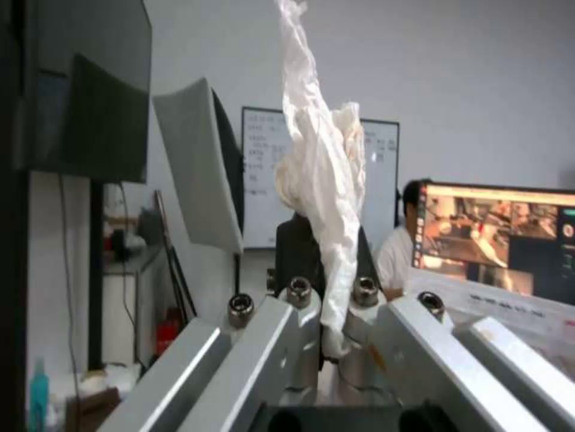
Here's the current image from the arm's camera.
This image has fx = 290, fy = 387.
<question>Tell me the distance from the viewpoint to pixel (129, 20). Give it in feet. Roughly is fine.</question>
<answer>4</answer>
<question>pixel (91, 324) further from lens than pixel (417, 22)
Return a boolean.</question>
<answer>False</answer>
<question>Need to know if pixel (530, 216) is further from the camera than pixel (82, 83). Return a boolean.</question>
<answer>True</answer>
